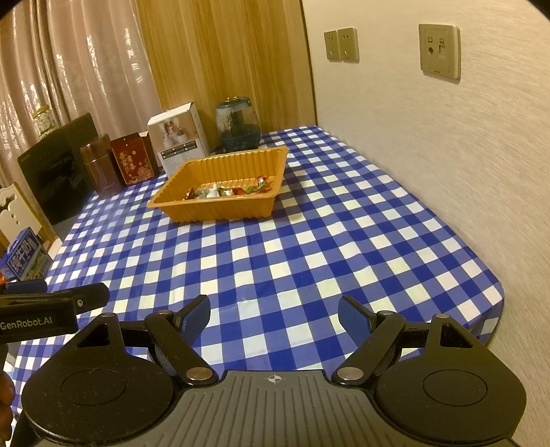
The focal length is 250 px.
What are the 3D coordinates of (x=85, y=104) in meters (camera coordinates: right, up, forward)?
(-1.281, 0.899, 1.206)

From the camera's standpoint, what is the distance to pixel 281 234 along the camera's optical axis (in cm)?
44.2

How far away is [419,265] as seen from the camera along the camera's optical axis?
336 mm

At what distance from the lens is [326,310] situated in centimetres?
31.4

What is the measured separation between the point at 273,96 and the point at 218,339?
2.522ft

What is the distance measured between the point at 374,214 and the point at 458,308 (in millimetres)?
231

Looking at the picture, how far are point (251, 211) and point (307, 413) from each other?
0.443 metres

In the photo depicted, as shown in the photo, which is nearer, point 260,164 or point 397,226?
point 397,226

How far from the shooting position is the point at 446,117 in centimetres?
30.7

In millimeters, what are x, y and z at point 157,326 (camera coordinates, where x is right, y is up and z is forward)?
(-40, -31, 79)

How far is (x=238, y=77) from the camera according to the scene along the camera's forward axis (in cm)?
70.7

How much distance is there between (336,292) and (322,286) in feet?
0.074

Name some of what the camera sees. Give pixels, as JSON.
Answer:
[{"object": "blue carton", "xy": [25, 255]}]

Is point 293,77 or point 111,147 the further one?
point 293,77

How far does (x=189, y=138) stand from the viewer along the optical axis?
662 millimetres

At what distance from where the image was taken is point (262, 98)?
0.772 m

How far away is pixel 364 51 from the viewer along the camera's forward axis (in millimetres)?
436

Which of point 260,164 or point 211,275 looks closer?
point 211,275
